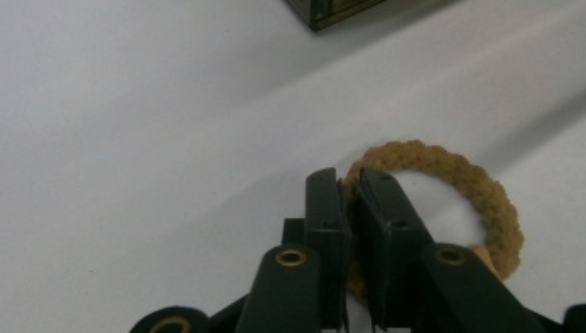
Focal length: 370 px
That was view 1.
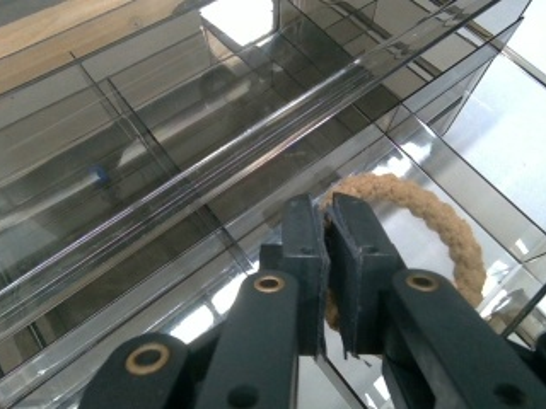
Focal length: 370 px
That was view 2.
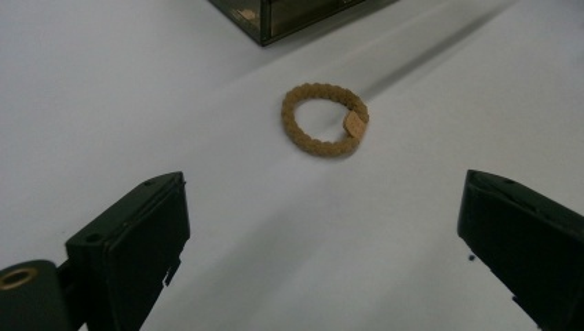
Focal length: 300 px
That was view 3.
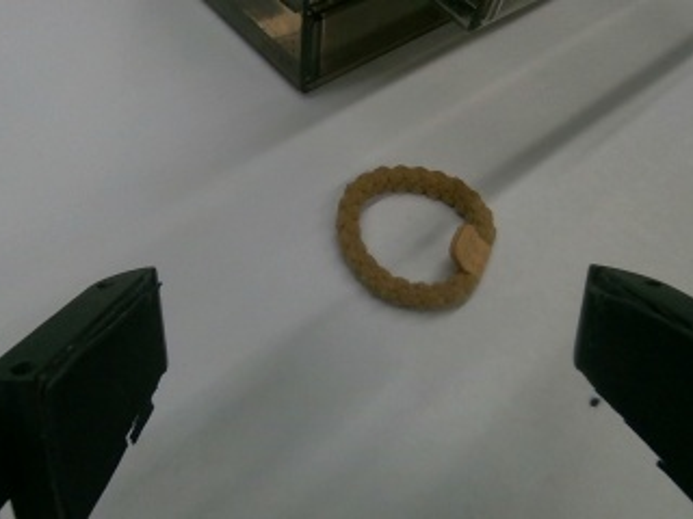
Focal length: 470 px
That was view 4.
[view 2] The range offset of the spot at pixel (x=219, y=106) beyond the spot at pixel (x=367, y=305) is 0.15 m.
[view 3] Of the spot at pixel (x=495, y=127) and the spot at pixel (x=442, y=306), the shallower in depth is the spot at pixel (x=442, y=306).
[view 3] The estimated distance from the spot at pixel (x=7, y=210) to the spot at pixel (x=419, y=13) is 0.33 m.
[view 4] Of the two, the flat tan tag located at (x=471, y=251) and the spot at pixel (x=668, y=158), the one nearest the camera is the flat tan tag located at (x=471, y=251).
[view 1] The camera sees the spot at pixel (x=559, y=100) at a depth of 0.13 m.
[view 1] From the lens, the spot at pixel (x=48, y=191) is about 0.12 m away.
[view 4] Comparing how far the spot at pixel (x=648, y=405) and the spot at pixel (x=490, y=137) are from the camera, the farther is the spot at pixel (x=490, y=137).
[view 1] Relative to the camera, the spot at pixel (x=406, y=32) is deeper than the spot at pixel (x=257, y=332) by 0.10 m.
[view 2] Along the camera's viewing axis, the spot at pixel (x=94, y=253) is 0.08 m out.
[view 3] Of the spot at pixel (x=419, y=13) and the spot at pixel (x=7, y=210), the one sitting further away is the spot at pixel (x=419, y=13).
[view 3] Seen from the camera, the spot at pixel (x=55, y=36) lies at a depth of 0.21 m.
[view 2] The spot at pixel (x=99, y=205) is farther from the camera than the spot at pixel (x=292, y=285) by 0.13 m.
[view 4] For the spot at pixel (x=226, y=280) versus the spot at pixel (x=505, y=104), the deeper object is the spot at pixel (x=505, y=104).
